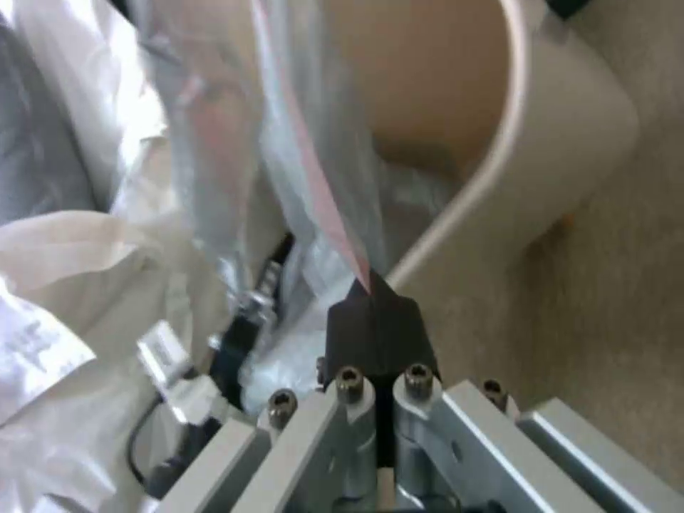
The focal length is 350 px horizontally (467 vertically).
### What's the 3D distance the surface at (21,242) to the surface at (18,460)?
The Euclidean distance from the surface at (21,242) to the surface at (18,460) measures 190 mm.

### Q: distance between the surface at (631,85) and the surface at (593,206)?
The estimated distance from the surface at (593,206) to the surface at (631,85) is 153 mm.

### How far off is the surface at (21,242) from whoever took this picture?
The distance between the lens and the surface at (21,242) is 367 mm.

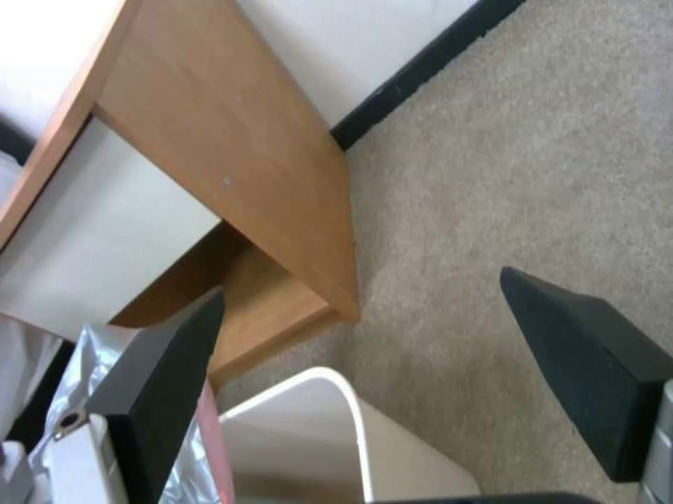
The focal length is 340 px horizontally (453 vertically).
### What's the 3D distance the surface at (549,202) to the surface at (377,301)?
The Euclidean distance from the surface at (549,202) to the surface at (377,301) measures 284 mm.

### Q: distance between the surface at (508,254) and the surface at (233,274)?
The estimated distance from the surface at (233,274) to the surface at (508,254) is 554 mm.

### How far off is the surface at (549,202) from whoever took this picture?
The distance between the lens and the surface at (549,202) is 478 mm.

